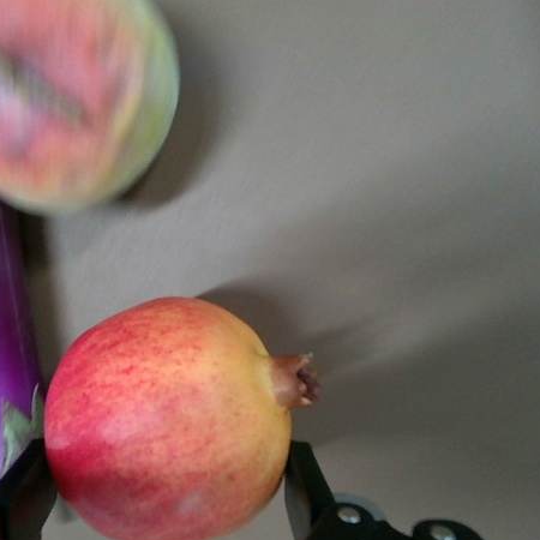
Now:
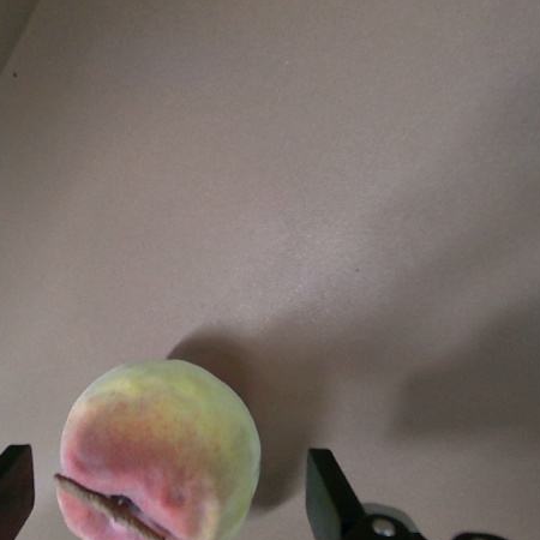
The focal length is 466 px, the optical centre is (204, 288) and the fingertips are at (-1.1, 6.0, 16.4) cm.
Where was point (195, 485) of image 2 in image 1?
[124, 44]
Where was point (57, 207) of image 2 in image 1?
out of view
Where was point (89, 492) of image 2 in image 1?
out of view
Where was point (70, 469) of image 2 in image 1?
out of view
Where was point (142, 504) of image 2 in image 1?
[54, 60]
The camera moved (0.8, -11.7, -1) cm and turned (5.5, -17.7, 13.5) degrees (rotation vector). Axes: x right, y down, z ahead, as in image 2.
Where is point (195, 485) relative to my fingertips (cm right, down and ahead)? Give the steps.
In image 1: (124, 44)
Lens distortion: small
Without the rotation = (124, 44) rotated by (-5.5, 17.7, -13.5) degrees = (222, 110)
Parallax in y = 110 - 485 = -375 px
Pixels from centre = 110 - 288 = -178 px
Depth = (focal length * move down - pixels from centre * move ahead) / parallax = (466 * (-11.7) - (-178) * (-1)) / (-375) = (-5452.2 - 178) / (-375) = -5630.2 / (-375) = 15.0 cm
Right of the camera = (x - centre x) * depth / focal length = (195 - 204) * 15.0 / 466 = -0.3 cm
Down from the camera = (y - centre y) * depth / focal length = (485 - 288) * 15.0 / 466 = 6.3 cm
From the fingertips = (right, down, depth) - fingertips = (-0.3, 6.3, 15.0) - (-1.1, 6.0, 16.4) = (0.8, 0.3, -1.4) cm
Would closing now pinch that exact spot? yes
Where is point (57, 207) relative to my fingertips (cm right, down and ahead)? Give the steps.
In image 1: out of view, so can't triangulate
Estimated depth: about 25.3 cm
Right of the camera: about -8.1 cm
Down from the camera: about -4.5 cm
From the fingertips = (right, down, depth) - fingertips = (-8.1, -4.5, 25.3) - (-1.1, 6.0, 16.4) = (-7.0, -10.5, 8.9) cm
Would closing now pinch that exact spot? no
